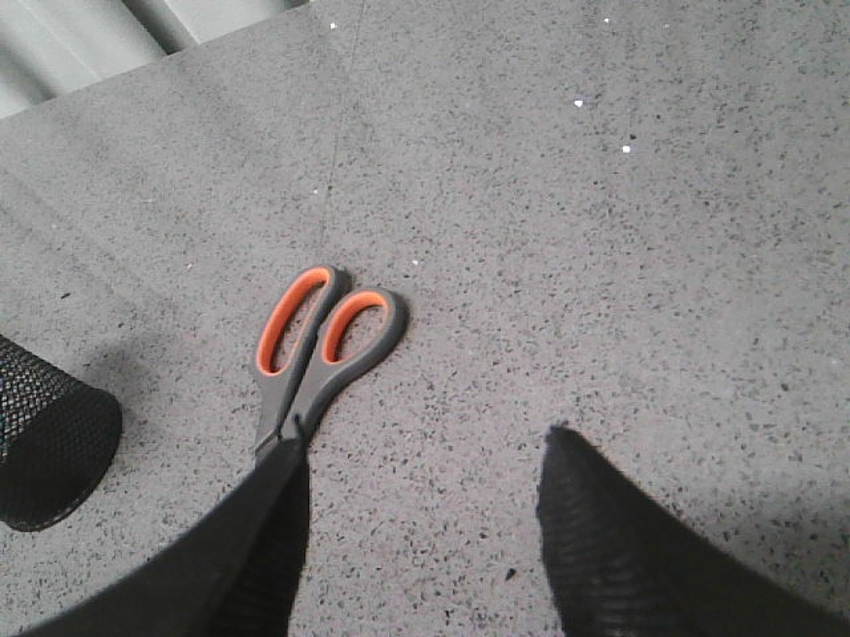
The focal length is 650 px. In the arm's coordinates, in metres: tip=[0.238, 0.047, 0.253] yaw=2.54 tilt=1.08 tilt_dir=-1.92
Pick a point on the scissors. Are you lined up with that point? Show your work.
Scissors: pixel (299, 390)
Going straight down, the gripper lands at: (610, 630)
Gap right in the picture ~ -0.122 m
Gap up in the picture ~ 0.114 m
Picture right, in the arm's axes = (cos(yaw), sin(yaw)) = (cos(2.54), sin(2.54)) = (-0.824, 0.566)
Picture up, in the arm's axes = (-sin(yaw), cos(yaw)) = (-0.566, -0.824)
Move = gap right * picture right + gap up * picture up = -0.122 * (-0.824, 0.566) + 0.114 * (-0.566, -0.824) = (0.036, -0.163) m
New position = tip + move = (0.238, 0.047) + (0.036, -0.163) = (0.274, -0.116) m
Length of the move = sqrt(0.036**2 + (-0.163)**2) = 0.167 m
Lined up (within 0.02 m)? 0.167 >= 0.02, so no
